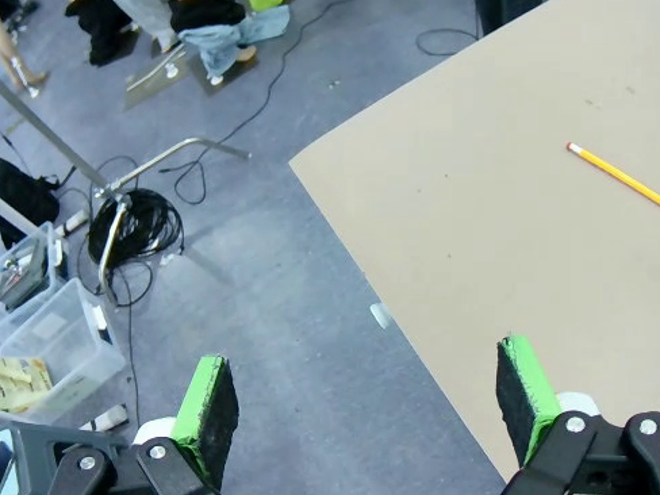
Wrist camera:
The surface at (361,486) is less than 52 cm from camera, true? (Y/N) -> N.
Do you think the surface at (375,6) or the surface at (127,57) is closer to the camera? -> The surface at (375,6).
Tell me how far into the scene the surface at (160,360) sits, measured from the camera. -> 160 cm.
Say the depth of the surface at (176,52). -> 243 cm.
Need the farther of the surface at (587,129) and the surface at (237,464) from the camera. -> The surface at (237,464).
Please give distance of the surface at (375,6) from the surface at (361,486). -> 197 cm.
